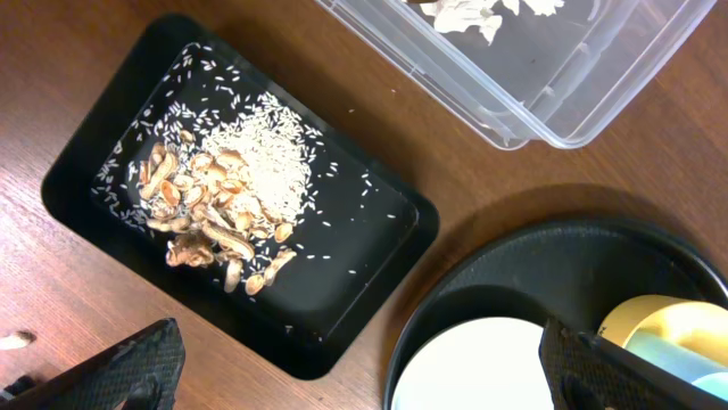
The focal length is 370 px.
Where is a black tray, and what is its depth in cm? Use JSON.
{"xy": [299, 324], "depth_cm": 34.6}
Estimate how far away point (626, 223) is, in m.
0.34
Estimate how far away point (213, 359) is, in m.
0.35
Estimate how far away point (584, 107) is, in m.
0.26
